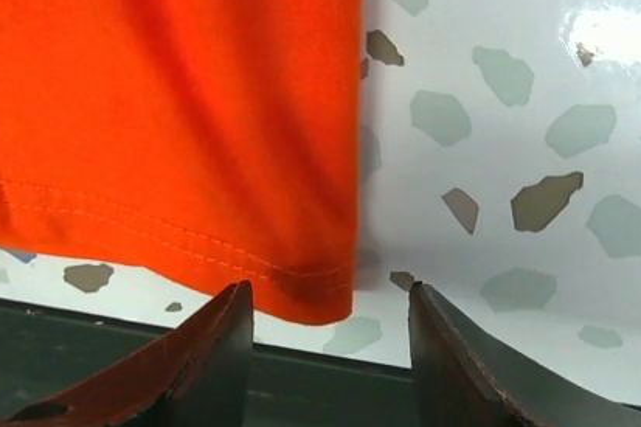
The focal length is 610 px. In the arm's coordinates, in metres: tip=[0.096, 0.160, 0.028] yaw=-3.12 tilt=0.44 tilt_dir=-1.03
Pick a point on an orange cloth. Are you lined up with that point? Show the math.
Orange cloth: pixel (93, 44)
Going straight down, the gripper lands at: (338, 276)
Gap right in the picture ≈ -0.059 m
Gap up in the picture ≈ 0.056 m
Picture right, in the arm's axes = (cos(yaw), sin(yaw)) = (cos(-3.12), sin(-3.12)) = (-1.000, -0.022)
Picture up, in the arm's axes = (-sin(yaw), cos(yaw)) = (0.022, -1.000)
Move = gap right · picture right + gap up · picture up = -0.059 · (-1.000, -0.022) + 0.056 · (0.022, -1.000) = (0.060, -0.055) m
Goal = tip + move = (0.096, 0.160) + (0.060, -0.055) = (0.156, 0.105) m
Distance to move = √(0.060² + (-0.055)²) = 0.081 m
Lined up (within 0.02 m)? 0.081 ≥ 0.02, so no
